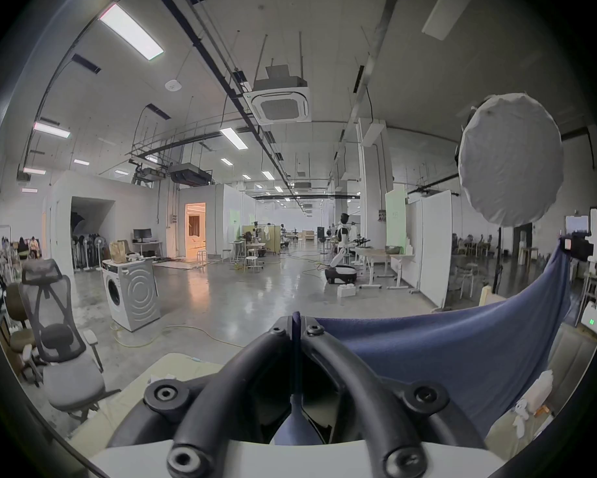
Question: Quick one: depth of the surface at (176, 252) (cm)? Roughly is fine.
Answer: I'd say 642 cm.

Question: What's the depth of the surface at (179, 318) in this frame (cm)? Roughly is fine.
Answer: Roughly 214 cm.

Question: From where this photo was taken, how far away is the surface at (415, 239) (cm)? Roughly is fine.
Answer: It's roughly 324 cm from the lens.

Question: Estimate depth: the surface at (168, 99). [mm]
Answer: Depth: 3559 mm.

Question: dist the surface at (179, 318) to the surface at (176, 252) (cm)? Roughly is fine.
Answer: My estimate is 540 cm.

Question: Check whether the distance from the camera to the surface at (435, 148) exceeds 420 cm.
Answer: yes

